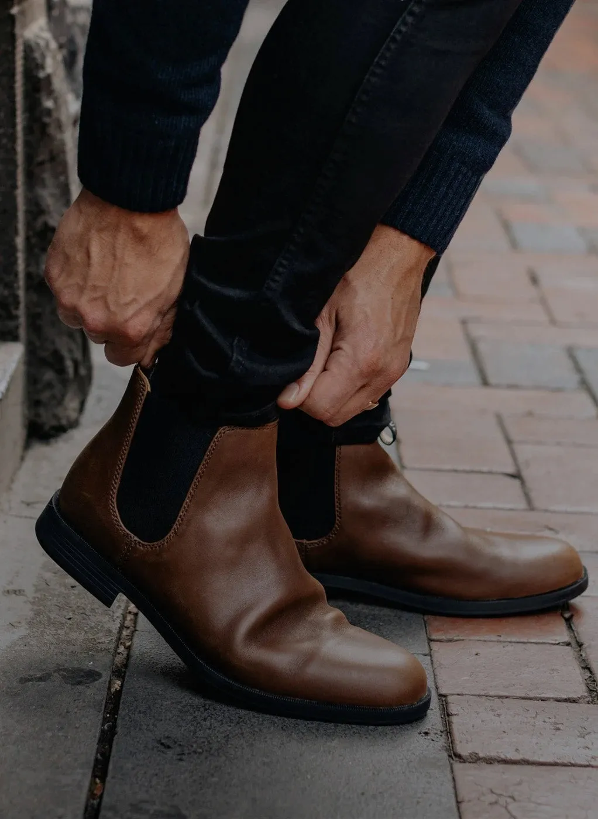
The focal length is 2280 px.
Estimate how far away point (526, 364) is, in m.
2.18
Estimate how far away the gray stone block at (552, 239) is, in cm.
287.6
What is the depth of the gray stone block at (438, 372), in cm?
214.2
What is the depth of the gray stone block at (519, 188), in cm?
327.7
